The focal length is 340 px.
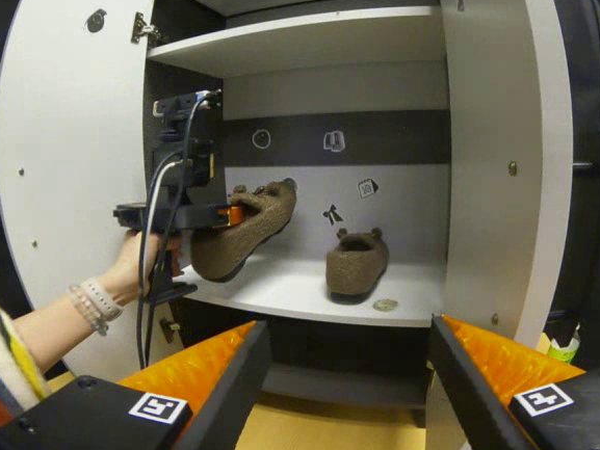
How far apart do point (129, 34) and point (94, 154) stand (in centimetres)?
22.6

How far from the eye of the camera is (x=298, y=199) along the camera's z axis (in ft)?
2.396

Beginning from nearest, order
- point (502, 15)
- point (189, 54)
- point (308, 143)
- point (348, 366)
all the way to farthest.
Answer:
point (502, 15) → point (189, 54) → point (348, 366) → point (308, 143)

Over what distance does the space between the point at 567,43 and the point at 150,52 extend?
1145mm

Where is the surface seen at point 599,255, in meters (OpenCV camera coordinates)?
(0.967, 0.167, 0.762)

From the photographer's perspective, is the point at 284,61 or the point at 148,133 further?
the point at 284,61

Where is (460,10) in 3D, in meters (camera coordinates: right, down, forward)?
(0.133, -0.204, 0.201)

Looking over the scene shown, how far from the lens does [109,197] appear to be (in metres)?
0.439

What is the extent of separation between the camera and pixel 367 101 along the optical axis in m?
0.623

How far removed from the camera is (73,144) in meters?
0.363

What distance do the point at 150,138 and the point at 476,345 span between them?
0.559m

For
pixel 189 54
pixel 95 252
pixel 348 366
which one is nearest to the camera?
pixel 95 252

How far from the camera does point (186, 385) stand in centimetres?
10.0

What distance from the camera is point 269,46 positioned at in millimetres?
467

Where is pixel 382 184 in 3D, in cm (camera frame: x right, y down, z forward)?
(16.9, -9.3, 66.2)

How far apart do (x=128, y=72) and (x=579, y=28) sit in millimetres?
1254

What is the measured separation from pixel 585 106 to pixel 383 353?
0.985 meters

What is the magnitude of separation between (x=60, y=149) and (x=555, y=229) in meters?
0.496

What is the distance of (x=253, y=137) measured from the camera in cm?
72.8

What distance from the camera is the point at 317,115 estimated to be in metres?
0.666

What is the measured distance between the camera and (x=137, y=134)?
0.476 m

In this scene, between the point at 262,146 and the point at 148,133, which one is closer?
the point at 148,133

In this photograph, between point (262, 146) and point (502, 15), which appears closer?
point (502, 15)
